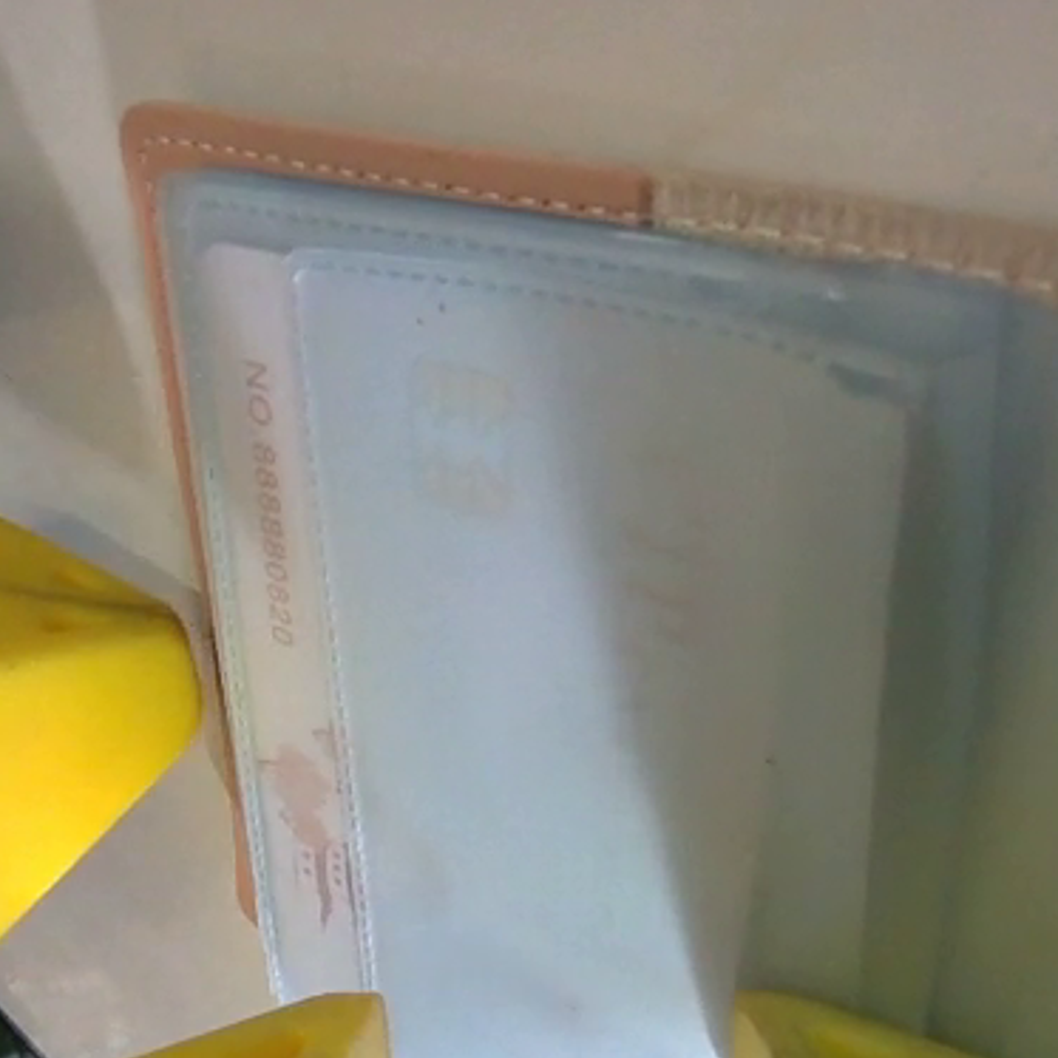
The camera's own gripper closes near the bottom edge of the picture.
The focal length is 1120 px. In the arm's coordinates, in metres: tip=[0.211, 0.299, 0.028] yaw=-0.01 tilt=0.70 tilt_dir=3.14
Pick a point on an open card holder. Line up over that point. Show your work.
Open card holder: at (384, 168)
Going straight down, the gripper lands at: (652, 968)
Error right in the picture ~ -0.033 m
Error up in the picture ~ 0.066 m
Picture right, in the arm's axes = (cos(yaw), sin(yaw)) = (cos(-0.01), sin(-0.01)) = (1.000, -0.010)
Picture up, in the arm's axes = (-sin(yaw), cos(yaw)) = (0.010, 1.000)
Move = error right * picture right + error up * picture up = -0.033 * (1.000, -0.010) + 0.066 * (0.010, 1.000) = (-0.032, 0.066) m
Goal = tip + move = (0.211, 0.299) + (-0.032, 0.066) = (0.179, 0.365) m
Distance to move = sqrt((-0.032)**2 + 0.066**2) = 0.073 m
Already lined up (within 0.02 m)? 0.073 >= 0.02, so no
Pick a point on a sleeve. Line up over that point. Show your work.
Sleeve: at (582, 821)
Going straight down, the gripper lands at: (652, 968)
Error right in the picture ~ -0.008 m
Error up in the picture ~ 0.012 m
Picture right, in the arm's axes = (cos(yaw), sin(yaw)) = (cos(-0.01), sin(-0.01)) = (1.000, -0.010)
Picture up, in the arm's axes = (-sin(yaw), cos(yaw)) = (0.010, 1.000)
Move = error right * picture right + error up * picture up = -0.008 * (1.000, -0.010) + 0.012 * (0.010, 1.000) = (-0.008, 0.012) m
Goal = tip + move = (0.211, 0.299) + (-0.008, 0.012) = (0.203, 0.311) m
Distance to move = sqrt((-0.008)**2 + 0.012**2) = 0.014 m
Already lined up (within 0.02 m)? 0.014 < 0.02, so yes
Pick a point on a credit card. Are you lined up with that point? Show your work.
Credit card: at (265, 537)
Going straight down, the gripper lands at: (652, 968)
Error right in the picture ~ -0.049 m
Error up in the picture ~ 0.031 m
Picture right, in the arm's axes = (cos(yaw), sin(yaw)) = (cos(-0.01), sin(-0.01)) = (1.000, -0.010)
Picture up, in the arm's axes = (-sin(yaw), cos(yaw)) = (0.010, 1.000)
Move = error right * picture right + error up * picture up = -0.049 * (1.000, -0.010) + 0.031 * (0.010, 1.000) = (-0.049, 0.031) m
Goal = tip + move = (0.211, 0.299) + (-0.049, 0.031) = (0.162, 0.330) m
Distance to move = sqrt((-0.049)**2 + 0.031**2) = 0.058 m
Lined up (within 0.02 m)? 0.058 >= 0.02, so no
